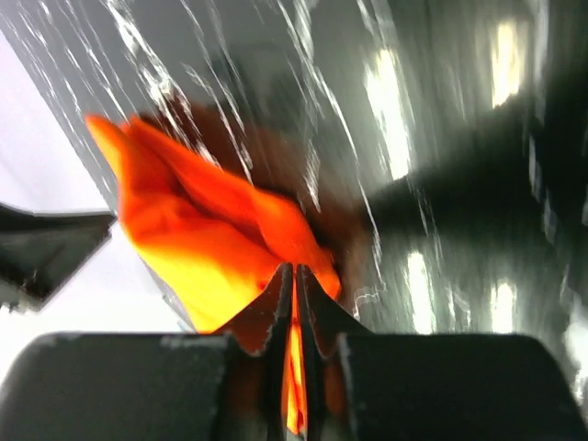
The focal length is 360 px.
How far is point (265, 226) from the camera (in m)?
0.17
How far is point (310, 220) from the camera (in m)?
0.16
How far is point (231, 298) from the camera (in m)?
0.17
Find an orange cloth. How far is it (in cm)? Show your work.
Location: (215, 234)
Endpoints: (144, 259), (245, 181)
Span in pixels = √((245 − 144)² + (259 − 181)²) = 128 px
True span ≈ 6.9 cm
Distance from the camera = focal length × true span ÷ span in pixels = 360 × 6.9 ÷ 128 = 19.4 cm
